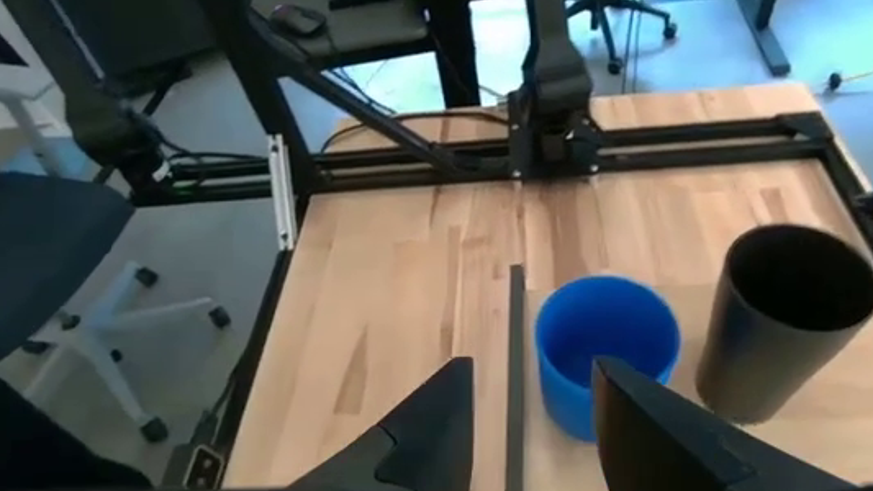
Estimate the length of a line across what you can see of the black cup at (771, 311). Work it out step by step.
Physical size ~ 13.5 cm
Edge pixels: (697, 386), (842, 241)
Size in the image = sqrt((842 - 697)**2 + (386 - 241)**2) = 205 px
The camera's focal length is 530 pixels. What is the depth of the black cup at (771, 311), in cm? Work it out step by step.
Distance from the camera = focal length * physical size / size in the image = 530 * 13.5 / 205 = 34.9 cm
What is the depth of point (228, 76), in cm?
288.0
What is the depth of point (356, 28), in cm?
100.4
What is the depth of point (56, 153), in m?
1.458
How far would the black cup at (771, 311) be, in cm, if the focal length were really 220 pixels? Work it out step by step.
Distance from the camera = focal length * physical size / size in the image = 220 * 13.5 / 205 = 14.5 cm
